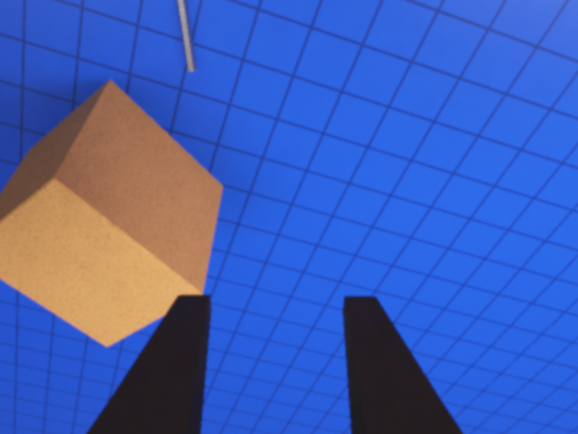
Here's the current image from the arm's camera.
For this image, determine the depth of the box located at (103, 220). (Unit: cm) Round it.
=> 22 centimeters
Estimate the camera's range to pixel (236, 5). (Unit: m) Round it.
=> 0.25 meters
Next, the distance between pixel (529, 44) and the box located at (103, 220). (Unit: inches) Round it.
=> 8 inches
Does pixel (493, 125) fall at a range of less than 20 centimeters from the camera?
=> No
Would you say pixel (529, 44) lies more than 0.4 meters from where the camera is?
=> No
